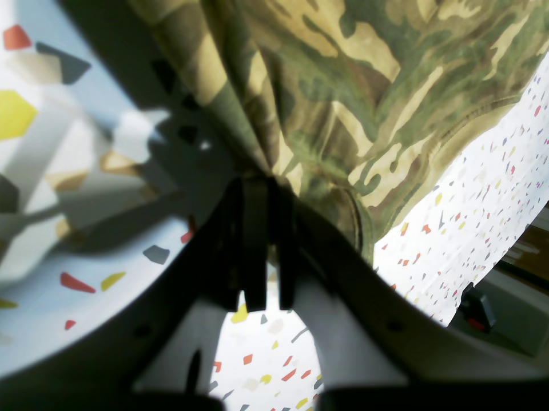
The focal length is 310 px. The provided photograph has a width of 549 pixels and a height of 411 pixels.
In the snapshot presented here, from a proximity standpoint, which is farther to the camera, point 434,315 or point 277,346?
point 434,315

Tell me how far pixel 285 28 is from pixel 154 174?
0.064 metres

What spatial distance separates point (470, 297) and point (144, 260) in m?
0.463

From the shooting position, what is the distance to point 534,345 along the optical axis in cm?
130.5

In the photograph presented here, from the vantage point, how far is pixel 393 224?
0.193m

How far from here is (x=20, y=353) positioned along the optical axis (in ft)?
0.334

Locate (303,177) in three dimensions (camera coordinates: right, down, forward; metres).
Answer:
(0.012, -0.011, 0.127)

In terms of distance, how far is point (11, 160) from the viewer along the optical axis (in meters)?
0.082

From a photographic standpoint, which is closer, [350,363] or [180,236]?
[350,363]

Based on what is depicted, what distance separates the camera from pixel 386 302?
0.064 meters

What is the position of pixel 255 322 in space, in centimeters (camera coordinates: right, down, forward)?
(-1.1, 6.5, 17.5)

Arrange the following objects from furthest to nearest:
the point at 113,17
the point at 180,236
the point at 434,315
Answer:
the point at 434,315
the point at 180,236
the point at 113,17

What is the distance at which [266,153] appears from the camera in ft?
0.350

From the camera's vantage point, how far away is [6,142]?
3.14 inches

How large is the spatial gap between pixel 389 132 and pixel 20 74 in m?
0.145

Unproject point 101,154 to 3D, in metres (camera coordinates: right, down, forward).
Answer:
(-0.054, -0.016, 0.095)

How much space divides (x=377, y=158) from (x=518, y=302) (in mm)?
1498

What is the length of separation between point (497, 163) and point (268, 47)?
312 millimetres

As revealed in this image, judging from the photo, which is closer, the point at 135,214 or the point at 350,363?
the point at 350,363

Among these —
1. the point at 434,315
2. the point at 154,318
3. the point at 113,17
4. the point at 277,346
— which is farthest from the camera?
the point at 434,315

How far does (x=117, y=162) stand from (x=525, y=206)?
551 millimetres

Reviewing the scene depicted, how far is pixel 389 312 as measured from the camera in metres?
0.061

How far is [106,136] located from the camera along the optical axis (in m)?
0.094
